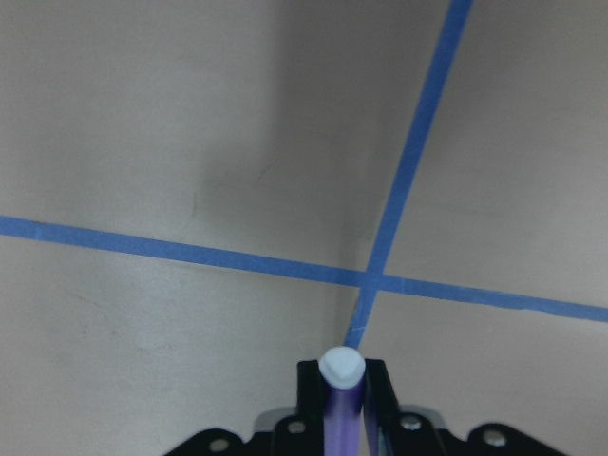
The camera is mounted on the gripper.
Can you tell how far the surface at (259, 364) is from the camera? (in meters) 0.273m
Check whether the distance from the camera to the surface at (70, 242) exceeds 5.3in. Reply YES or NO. YES
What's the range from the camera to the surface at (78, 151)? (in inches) 8.5in
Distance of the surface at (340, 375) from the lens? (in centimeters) 14.2cm
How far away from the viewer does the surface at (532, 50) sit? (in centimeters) 21.7cm
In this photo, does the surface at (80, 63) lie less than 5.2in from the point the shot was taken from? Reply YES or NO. NO
